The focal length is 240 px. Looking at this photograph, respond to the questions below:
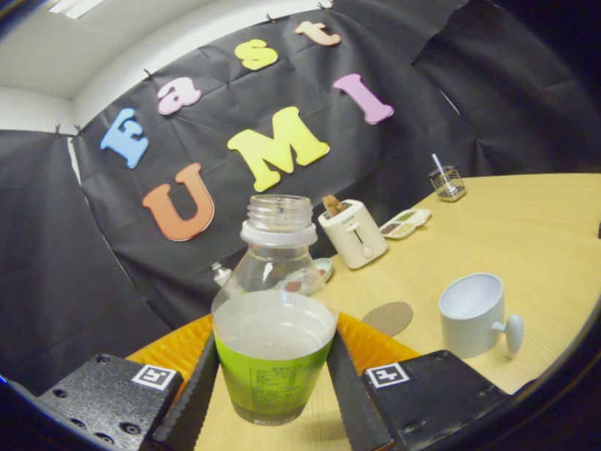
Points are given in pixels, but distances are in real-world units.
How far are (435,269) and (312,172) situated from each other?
2.022 ft

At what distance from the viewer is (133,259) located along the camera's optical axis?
809mm

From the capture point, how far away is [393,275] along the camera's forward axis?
1.640 ft

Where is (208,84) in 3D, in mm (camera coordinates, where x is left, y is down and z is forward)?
(412, -765, 847)

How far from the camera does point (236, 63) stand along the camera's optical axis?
0.838 meters

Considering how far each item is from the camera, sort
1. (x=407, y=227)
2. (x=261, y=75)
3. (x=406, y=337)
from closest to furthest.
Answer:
1. (x=406, y=337)
2. (x=407, y=227)
3. (x=261, y=75)

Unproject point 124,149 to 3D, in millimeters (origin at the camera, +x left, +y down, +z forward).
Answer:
(836, -418, 838)

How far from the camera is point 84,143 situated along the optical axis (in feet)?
2.623

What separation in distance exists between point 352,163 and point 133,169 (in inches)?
38.26

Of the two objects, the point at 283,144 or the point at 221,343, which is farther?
the point at 283,144

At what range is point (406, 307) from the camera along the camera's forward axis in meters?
0.359

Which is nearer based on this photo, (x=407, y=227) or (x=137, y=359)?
(x=137, y=359)

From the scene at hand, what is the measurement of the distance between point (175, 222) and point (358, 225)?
0.709 m

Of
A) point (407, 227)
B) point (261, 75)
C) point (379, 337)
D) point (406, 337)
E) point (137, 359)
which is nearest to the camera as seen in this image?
point (137, 359)

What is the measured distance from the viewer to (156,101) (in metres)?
0.834

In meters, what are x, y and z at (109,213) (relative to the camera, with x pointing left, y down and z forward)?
(0.860, -0.053, 0.804)

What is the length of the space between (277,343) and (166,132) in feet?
3.630

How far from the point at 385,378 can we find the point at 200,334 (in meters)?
0.095

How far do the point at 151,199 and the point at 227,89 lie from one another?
2.198ft

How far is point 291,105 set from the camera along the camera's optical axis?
0.866 meters

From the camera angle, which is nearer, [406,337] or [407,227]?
[406,337]

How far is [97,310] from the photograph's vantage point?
0.594m

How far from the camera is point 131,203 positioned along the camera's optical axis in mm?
841
